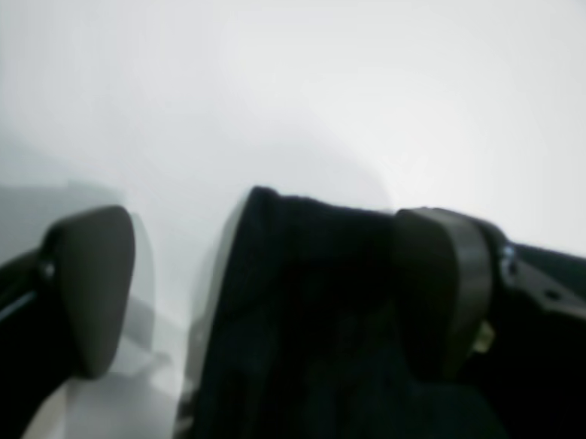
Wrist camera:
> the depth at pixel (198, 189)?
5 in
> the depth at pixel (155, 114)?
5 in
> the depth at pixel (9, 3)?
5 in
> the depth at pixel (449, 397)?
5 in
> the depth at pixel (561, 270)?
5 in
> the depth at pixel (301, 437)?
5 in
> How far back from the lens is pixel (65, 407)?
5 in
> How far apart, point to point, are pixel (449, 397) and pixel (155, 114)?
5 in
